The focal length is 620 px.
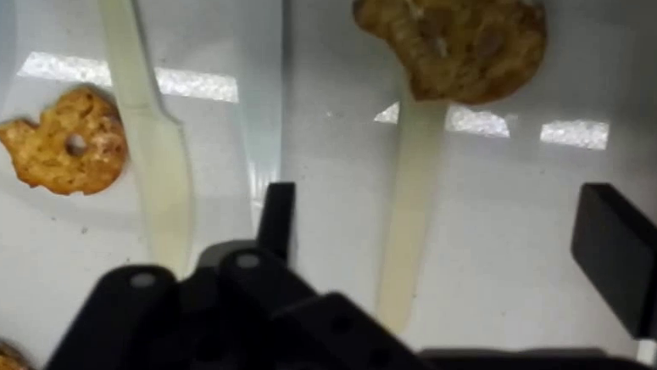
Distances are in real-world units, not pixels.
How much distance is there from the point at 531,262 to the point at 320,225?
7.0cm

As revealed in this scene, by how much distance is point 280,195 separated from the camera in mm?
149

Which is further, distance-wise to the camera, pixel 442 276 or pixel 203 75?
pixel 442 276

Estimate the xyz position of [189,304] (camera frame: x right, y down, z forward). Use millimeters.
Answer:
(-25, 22, 114)

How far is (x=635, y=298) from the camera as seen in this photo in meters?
0.135

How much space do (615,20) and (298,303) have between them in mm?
128

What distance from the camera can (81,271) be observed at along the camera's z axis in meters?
0.218

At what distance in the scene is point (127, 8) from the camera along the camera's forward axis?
17.6 centimetres

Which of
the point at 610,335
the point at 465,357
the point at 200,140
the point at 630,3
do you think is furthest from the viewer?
the point at 610,335

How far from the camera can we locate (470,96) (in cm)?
17.2

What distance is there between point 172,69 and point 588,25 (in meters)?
0.120

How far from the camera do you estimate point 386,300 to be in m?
0.216

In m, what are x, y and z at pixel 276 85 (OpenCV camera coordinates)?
(-0.015, -0.030, 0.184)

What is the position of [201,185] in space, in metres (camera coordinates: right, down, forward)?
(-0.041, 0.000, 0.201)

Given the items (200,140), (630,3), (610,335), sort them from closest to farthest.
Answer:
(630,3)
(200,140)
(610,335)

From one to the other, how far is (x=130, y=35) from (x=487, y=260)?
0.436 ft

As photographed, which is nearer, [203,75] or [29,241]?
[203,75]

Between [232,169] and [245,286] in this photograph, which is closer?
[245,286]

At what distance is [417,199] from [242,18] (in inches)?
3.04

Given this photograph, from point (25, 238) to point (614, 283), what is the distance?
0.599ft

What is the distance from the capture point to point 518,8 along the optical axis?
16.4 centimetres

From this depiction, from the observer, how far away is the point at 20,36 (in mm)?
182

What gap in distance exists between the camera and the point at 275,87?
18.5cm
